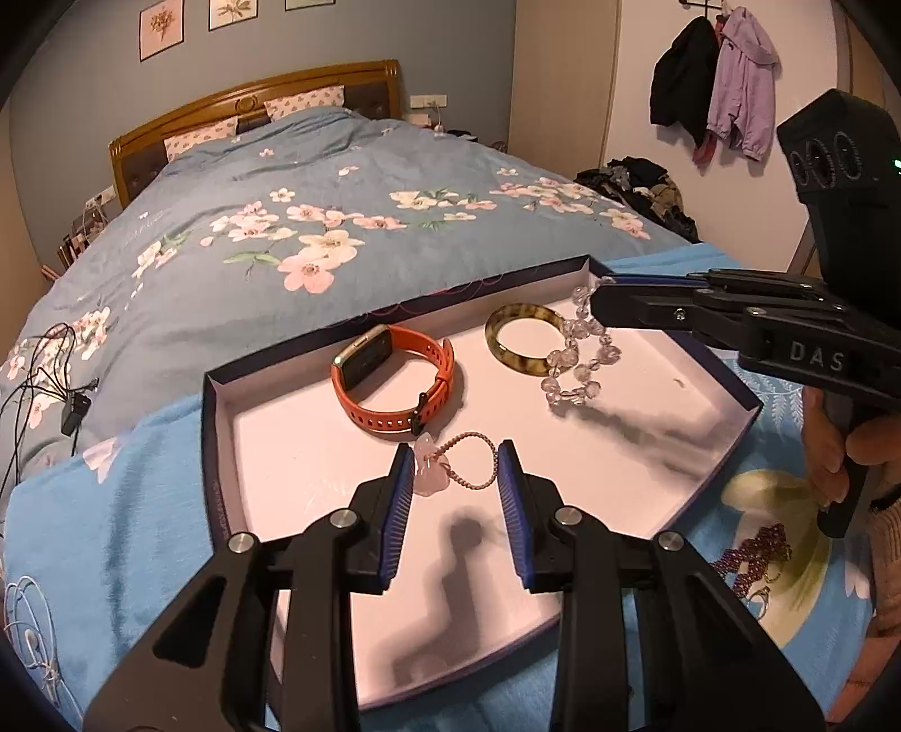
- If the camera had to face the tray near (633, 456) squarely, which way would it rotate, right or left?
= right
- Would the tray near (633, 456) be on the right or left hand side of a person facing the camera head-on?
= left
